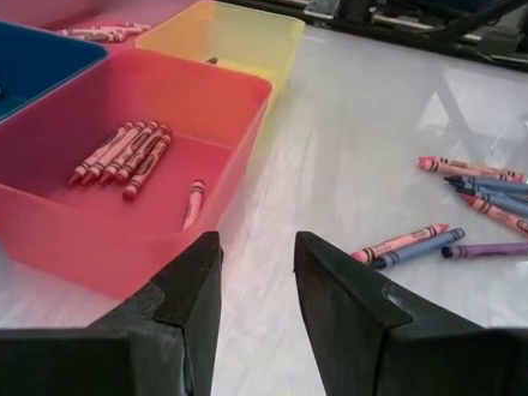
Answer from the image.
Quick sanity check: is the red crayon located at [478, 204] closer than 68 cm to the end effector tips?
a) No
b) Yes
b) Yes
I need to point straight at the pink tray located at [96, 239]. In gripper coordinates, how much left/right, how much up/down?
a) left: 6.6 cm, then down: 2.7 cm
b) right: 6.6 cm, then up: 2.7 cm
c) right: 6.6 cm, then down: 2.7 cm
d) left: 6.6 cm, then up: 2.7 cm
a) left: 6.6 cm, then down: 2.7 cm
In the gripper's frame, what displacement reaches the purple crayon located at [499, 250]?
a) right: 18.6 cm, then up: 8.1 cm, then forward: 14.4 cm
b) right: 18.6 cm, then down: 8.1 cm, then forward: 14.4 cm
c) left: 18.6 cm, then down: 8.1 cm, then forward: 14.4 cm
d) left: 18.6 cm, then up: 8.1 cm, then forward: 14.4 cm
b) right: 18.6 cm, then down: 8.1 cm, then forward: 14.4 cm
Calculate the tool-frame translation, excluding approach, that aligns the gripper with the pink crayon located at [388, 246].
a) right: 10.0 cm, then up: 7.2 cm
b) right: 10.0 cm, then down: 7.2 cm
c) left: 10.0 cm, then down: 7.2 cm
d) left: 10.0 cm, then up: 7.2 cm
b) right: 10.0 cm, then down: 7.2 cm
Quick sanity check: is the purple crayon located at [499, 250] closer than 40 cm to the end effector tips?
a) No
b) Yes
b) Yes
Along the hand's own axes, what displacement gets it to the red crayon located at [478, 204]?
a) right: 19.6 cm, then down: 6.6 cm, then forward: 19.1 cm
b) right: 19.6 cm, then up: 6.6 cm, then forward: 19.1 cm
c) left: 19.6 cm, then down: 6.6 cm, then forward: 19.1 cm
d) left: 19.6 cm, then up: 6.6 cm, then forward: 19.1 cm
a) right: 19.6 cm, then down: 6.6 cm, then forward: 19.1 cm
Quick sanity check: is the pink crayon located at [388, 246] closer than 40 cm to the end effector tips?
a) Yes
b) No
a) Yes
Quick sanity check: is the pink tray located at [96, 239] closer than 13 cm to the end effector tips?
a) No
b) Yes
b) Yes
